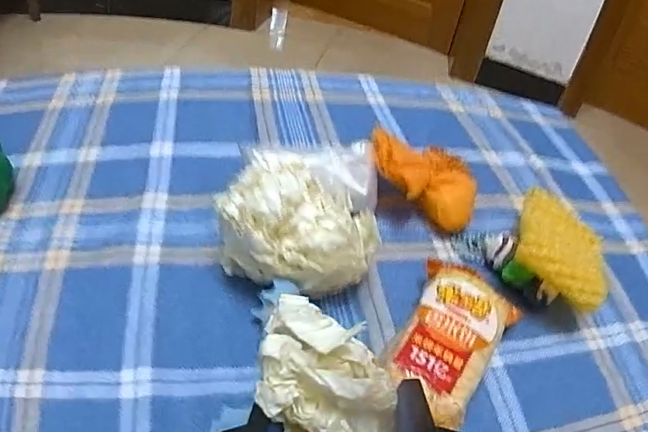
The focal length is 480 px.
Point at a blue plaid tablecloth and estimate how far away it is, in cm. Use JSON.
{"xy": [43, 346], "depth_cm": 17.0}
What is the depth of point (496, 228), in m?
0.27
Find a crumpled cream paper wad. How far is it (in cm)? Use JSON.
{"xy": [327, 409], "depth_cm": 10.6}
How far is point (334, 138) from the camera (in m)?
0.30
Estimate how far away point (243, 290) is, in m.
0.21
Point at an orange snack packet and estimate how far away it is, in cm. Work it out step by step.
Position in the image: (451, 350)
Edge pixels: (407, 322), (488, 364)
Span in pixels = sqrt((488 - 407)**2 + (364 - 322)**2) = 91 px
Real span ~ 3.7 cm
Depth = focal length * real span / span in pixels = 480 * 3.7 / 91 = 19.5 cm
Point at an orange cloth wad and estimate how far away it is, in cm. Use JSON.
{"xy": [431, 182], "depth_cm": 25.2}
